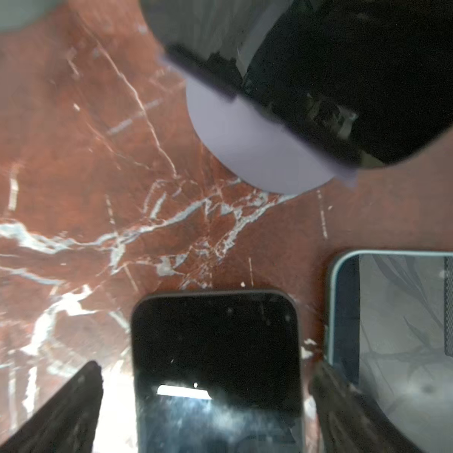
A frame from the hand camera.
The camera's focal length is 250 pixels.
Query: How far do I shift left or right to line up with the flat phone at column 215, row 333?
Result: 0.4 cm to the right
Query: In the gripper frame, how far must I translate up or down so I'm aligned with the flat phone?
Result: 0.3 cm up
Query: How much does the wrist need to advance for the fingertips to be even with the flat phone?
Result: around 1.5 cm
